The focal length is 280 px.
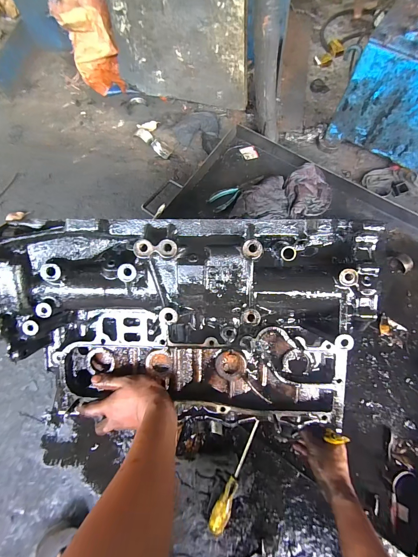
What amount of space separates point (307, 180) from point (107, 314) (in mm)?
675

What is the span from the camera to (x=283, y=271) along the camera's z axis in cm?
36.2

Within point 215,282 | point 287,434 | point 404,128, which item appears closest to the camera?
point 215,282

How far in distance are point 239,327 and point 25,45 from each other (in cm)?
125.5

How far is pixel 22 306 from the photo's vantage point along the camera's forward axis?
0.36m

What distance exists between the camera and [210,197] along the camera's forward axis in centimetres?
79.3

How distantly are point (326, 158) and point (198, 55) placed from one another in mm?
484

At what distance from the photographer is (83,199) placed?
0.84 metres

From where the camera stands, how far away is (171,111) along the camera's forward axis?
922 mm

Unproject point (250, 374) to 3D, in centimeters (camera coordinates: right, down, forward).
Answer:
(6.6, 15.5, 46.2)

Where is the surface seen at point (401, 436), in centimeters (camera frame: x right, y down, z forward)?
(41.7, 34.1, 62.7)

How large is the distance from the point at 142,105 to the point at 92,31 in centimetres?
29.5

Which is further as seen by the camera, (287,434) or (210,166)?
(210,166)

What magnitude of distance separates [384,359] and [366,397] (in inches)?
3.95

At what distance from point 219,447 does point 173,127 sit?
89.3cm

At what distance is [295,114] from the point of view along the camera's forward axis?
2.960ft

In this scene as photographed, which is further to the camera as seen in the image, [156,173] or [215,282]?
[156,173]

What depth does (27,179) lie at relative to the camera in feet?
2.81

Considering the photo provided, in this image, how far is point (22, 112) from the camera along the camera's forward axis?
36.76 inches

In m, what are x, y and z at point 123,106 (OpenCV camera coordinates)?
(-0.296, -0.600, 0.947)

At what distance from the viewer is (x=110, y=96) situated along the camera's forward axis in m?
0.97

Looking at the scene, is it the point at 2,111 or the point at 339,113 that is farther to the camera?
the point at 2,111

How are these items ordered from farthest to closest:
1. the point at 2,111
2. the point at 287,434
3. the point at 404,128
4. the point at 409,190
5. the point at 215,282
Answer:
1. the point at 2,111
2. the point at 409,190
3. the point at 404,128
4. the point at 287,434
5. the point at 215,282
